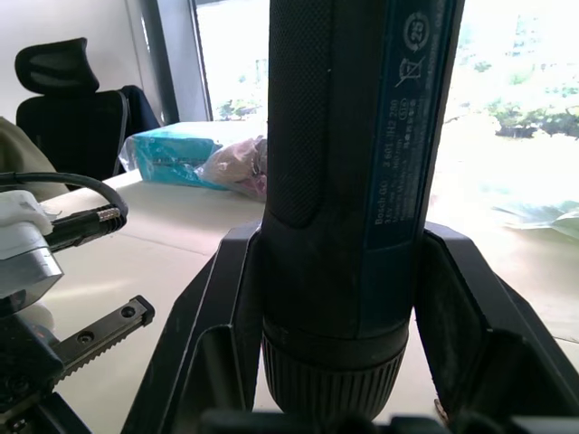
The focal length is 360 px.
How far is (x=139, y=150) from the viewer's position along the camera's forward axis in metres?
0.646

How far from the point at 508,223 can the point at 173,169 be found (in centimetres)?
50.4

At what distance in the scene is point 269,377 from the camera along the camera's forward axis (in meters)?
0.093

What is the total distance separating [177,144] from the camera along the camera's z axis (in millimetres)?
588

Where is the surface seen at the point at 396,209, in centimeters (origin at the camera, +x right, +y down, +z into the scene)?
(2.1, -0.1, 6.8)

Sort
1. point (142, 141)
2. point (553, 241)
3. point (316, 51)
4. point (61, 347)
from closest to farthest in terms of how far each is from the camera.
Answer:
point (316, 51) → point (61, 347) → point (553, 241) → point (142, 141)

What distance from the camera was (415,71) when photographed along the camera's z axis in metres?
0.060

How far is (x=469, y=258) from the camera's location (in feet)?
0.228

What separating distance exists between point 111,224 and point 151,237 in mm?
286

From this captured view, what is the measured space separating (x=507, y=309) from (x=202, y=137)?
548mm

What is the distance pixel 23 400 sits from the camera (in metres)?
0.128

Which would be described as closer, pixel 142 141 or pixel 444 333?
pixel 444 333

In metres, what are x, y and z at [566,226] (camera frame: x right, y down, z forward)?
(0.277, 0.011, 0.349)

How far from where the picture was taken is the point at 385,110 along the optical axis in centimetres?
6.1

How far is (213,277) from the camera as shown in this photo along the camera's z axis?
6.9 cm

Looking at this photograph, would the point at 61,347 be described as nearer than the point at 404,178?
No

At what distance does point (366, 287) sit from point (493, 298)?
2.3 cm

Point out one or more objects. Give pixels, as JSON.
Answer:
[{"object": "black high-backed office chair", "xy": [78, 108]}]
